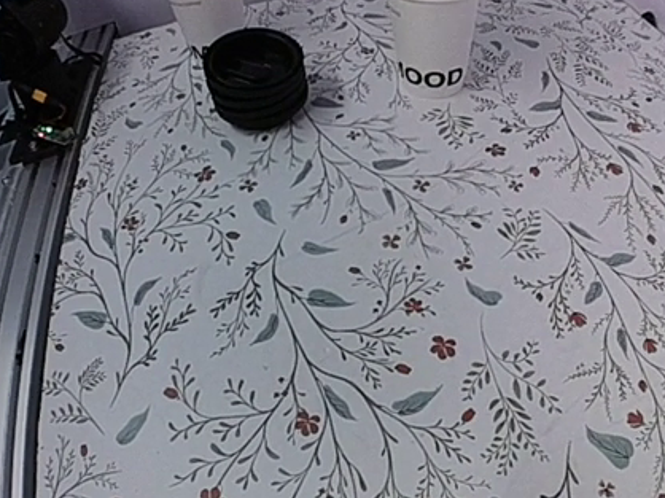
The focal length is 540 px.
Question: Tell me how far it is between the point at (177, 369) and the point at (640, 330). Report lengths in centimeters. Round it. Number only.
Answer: 31

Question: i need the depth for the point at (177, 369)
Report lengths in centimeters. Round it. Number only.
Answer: 34

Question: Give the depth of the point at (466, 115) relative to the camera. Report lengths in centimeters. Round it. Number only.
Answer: 48

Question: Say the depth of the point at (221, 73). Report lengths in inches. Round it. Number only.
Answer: 18

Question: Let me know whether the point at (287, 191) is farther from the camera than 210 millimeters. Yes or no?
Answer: yes

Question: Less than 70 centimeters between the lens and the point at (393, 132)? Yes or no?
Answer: yes

